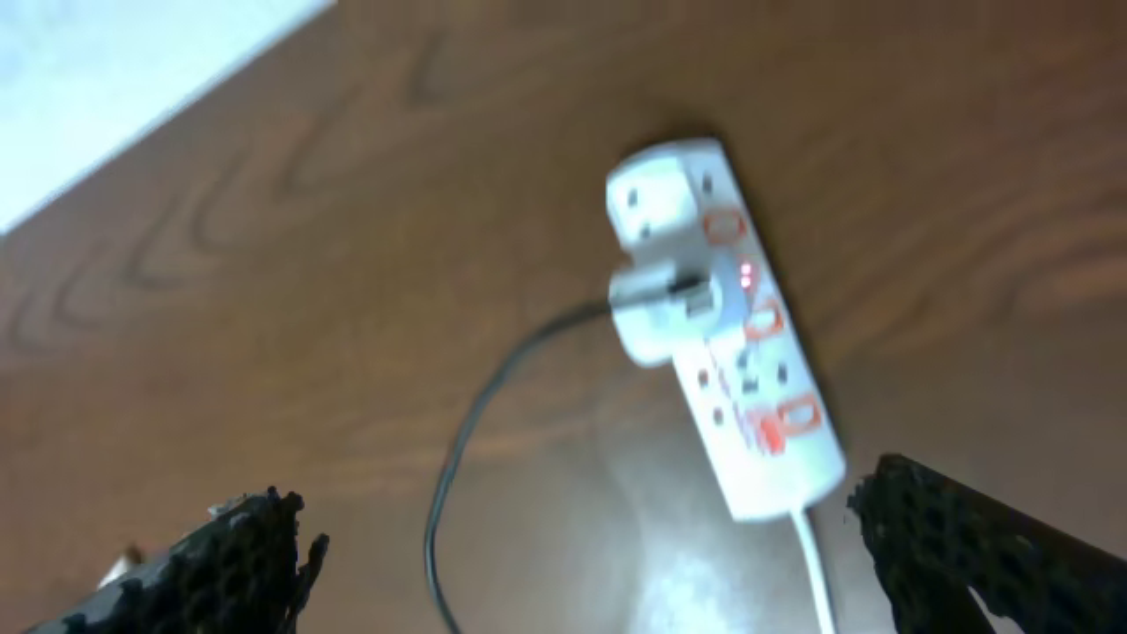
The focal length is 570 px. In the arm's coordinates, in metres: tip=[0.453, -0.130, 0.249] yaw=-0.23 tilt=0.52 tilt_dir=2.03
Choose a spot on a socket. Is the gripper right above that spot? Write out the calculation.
Socket: pixel (740, 335)
Spot straight below the gripper: (706, 365)
Offset right in the image ≈ 0.018 m
Offset up in the image ≈ 0.016 m
Image right, in the arm's axes = (cos(yaw), sin(yaw)) = (cos(-0.23), sin(-0.23)) = (0.974, -0.228)
Image up, in the arm's axes = (-sin(yaw), cos(yaw)) = (0.228, 0.974)
Move = offset right × image right + offset up × image up = 0.018 × (0.974, -0.228) + 0.016 × (0.228, 0.974) = (0.021, 0.011) m
Goal = tip + move = (0.453, -0.130) + (0.021, 0.011) = (0.474, -0.119) m
Distance to move = √(0.021² + 0.011²) = 0.024 m
Lined up (within 0.02 m)? 0.024 ≥ 0.02, so no
